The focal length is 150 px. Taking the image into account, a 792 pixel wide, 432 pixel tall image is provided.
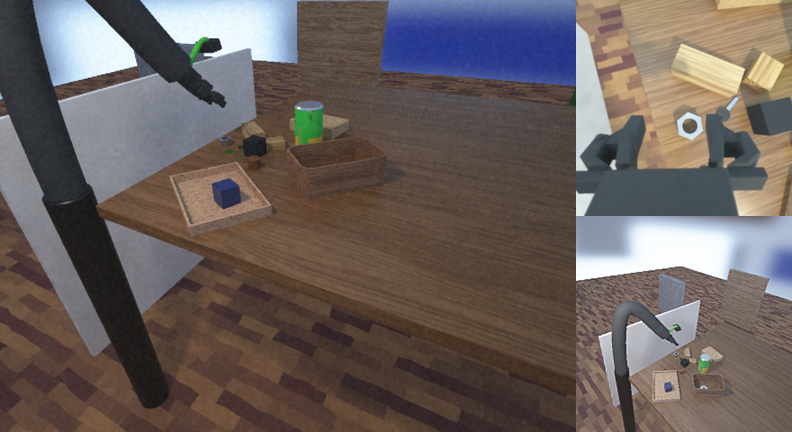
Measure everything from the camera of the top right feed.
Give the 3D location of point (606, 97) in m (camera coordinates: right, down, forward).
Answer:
(-0.469, -0.065, 0.947)

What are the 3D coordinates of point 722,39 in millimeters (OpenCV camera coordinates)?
(62, -111, 240)

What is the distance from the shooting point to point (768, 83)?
0.213 meters

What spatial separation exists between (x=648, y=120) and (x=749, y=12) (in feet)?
2.625

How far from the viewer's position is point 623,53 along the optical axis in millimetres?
982

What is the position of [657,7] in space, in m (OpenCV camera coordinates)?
(-0.043, -0.164, 0.243)

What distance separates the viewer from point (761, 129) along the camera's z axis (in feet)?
0.661

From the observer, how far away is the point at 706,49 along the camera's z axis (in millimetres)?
237

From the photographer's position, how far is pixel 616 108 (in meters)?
0.941

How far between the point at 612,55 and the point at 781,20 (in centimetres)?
98.0

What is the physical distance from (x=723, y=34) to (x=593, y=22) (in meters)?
1.098

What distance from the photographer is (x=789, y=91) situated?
0.234m

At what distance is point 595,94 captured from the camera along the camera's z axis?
0.863m

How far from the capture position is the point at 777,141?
0.225 meters

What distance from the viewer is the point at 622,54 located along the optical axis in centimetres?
98.1
